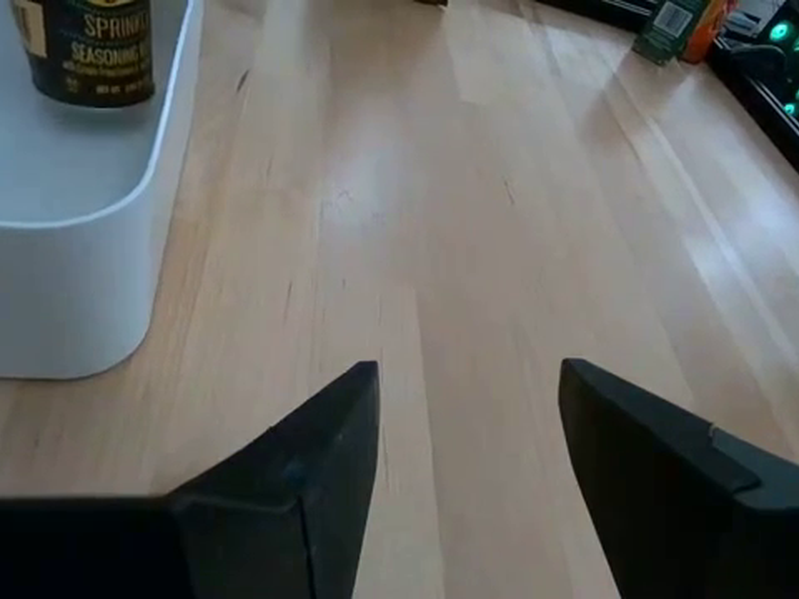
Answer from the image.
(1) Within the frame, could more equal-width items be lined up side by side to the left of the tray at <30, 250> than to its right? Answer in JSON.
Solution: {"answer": "no"}
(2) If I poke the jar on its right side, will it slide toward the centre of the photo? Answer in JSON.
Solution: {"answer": "no"}
